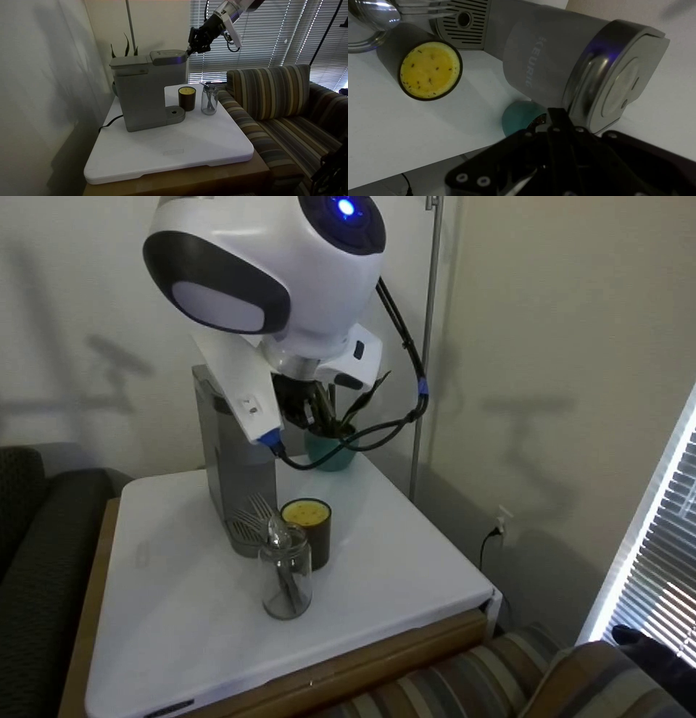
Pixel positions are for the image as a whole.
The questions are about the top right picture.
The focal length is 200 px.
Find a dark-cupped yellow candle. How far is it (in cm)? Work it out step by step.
Position in the image: (429, 70)
Opposite edges: (402, 83), (458, 57)
Span in the image = sqrt((458 - 402)^2 + (83 - 57)^2) = 62 px
Real span ≈ 8.2 cm
Depth = focal length * real span / span in the image = 200 * 8.2 / 62 = 26.5 cm
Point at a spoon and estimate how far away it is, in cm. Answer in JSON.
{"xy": [378, 13], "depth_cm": 17.0}
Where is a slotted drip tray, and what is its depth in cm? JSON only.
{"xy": [470, 35], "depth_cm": 37.7}
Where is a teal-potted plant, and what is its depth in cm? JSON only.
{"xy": [516, 117], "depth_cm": 57.0}
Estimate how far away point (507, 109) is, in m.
0.605
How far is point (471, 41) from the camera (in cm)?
38.4
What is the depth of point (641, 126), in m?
0.732
